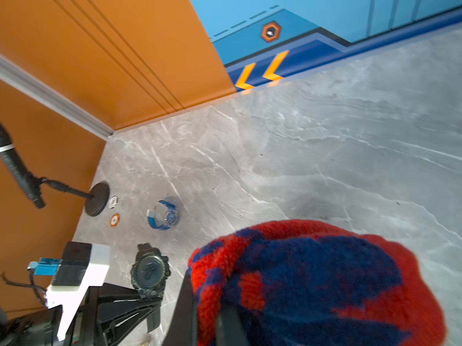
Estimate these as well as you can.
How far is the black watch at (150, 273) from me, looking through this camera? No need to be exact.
roughly 28 cm
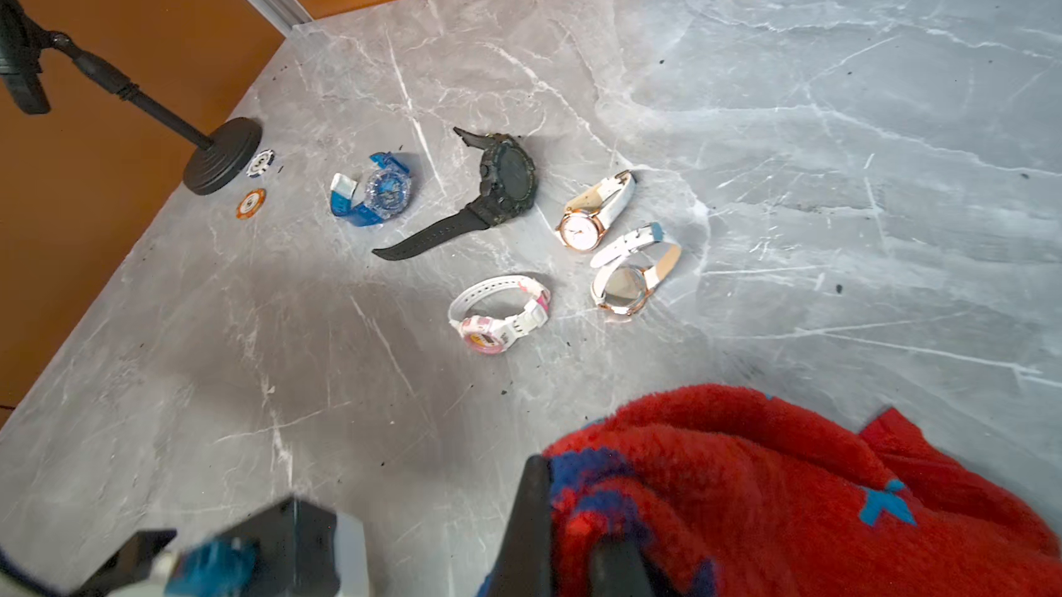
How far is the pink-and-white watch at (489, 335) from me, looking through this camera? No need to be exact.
roughly 27 cm
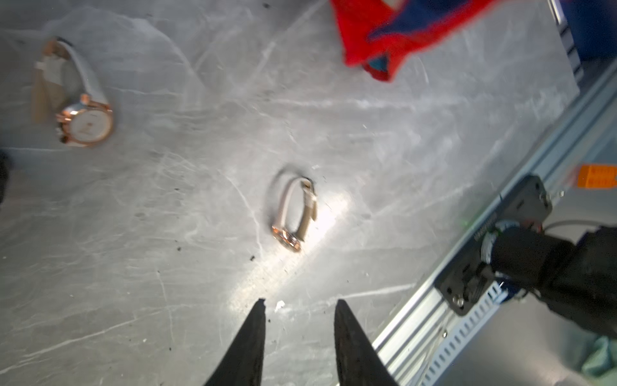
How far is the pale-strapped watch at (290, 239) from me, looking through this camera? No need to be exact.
roughly 22 cm
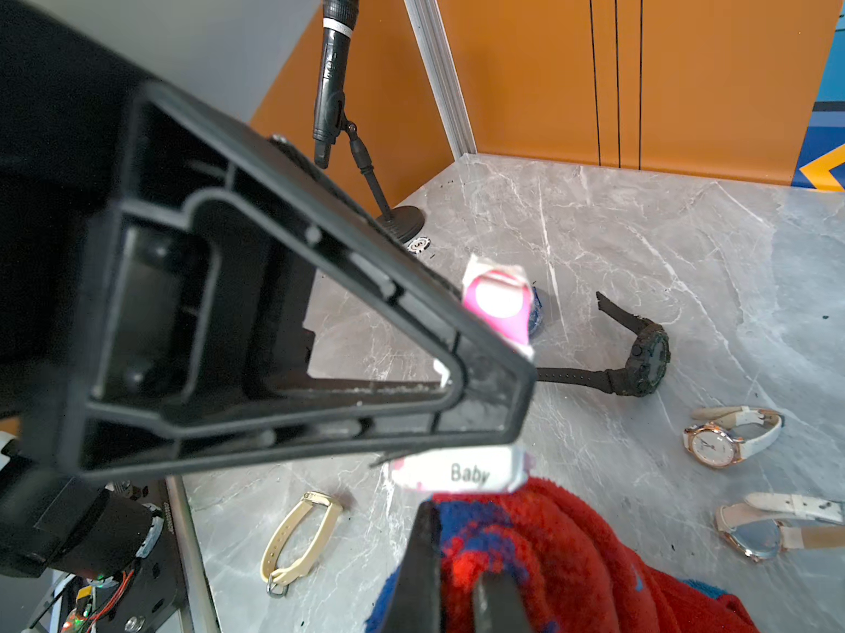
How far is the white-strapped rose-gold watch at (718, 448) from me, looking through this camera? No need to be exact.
roughly 26 cm
